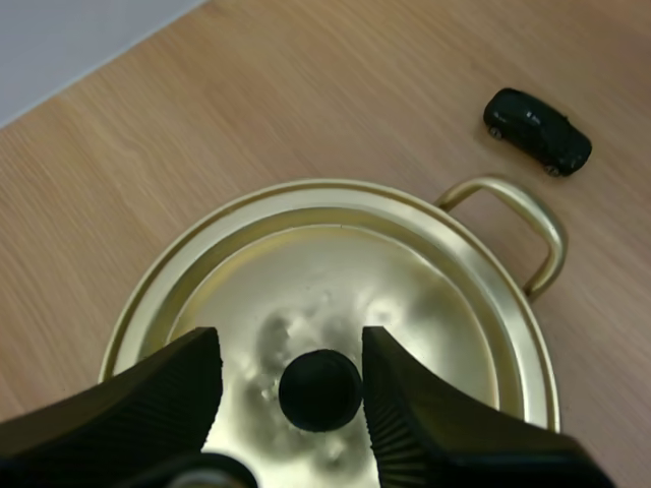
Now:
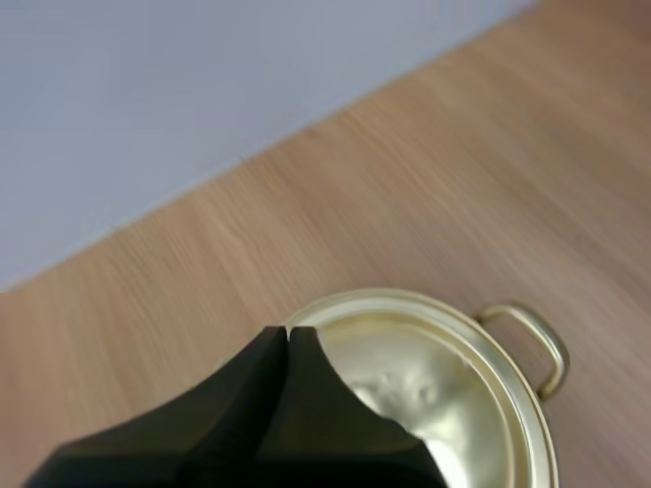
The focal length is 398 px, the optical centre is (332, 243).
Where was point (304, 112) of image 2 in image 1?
out of view
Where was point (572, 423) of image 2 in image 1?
[556, 328]
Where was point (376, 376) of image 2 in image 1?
[314, 296]
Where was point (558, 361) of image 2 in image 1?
[556, 245]
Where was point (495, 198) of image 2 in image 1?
[453, 72]
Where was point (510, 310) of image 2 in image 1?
[487, 184]
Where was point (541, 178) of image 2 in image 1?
[507, 43]
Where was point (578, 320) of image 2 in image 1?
[557, 208]
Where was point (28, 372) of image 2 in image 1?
out of view
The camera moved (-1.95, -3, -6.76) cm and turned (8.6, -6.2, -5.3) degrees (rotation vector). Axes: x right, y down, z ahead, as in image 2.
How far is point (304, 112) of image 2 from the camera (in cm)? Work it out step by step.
In image 1: out of view, so can't triangulate
Estimated depth: about 39.7 cm
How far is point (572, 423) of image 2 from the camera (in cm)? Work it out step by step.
In image 1: (556, 328)
Lens distortion: small
With the camera's turn undone = (556, 328) rotated by (-8.6, 6.2, 5.3) degrees = (617, 427)
Shift in x = 617 - 572 = 45 px
Pixels from centre = 617 - 332 = 285 px
Depth = (focal length * move right - pixels from centre * move ahead) / shift = (398 * (-1.95) - 285 * (-6.76)) / 45 = (-776.1 - (-1926.6)) / 45 = 1150.5 / 45 = 25.6 cm
